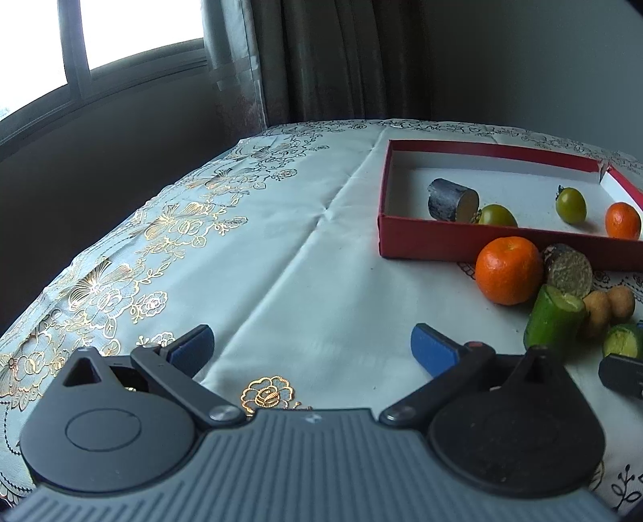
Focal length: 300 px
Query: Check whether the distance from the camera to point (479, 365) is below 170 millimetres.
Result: Yes
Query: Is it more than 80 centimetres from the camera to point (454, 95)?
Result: Yes
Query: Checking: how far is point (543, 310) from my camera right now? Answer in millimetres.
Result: 118 millimetres
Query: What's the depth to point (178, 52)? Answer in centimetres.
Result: 62.0 centimetres
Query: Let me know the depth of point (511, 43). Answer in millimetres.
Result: 736 millimetres
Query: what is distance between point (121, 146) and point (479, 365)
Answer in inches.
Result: 33.0 inches
